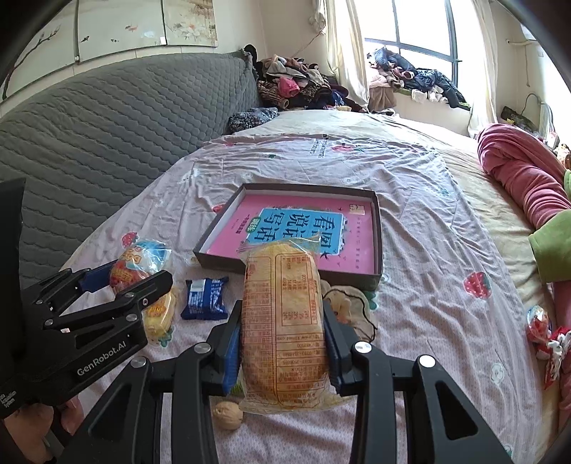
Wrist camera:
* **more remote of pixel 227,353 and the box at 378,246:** The box at 378,246.
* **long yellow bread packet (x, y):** 282,321
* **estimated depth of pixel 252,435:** 6.5 inches.
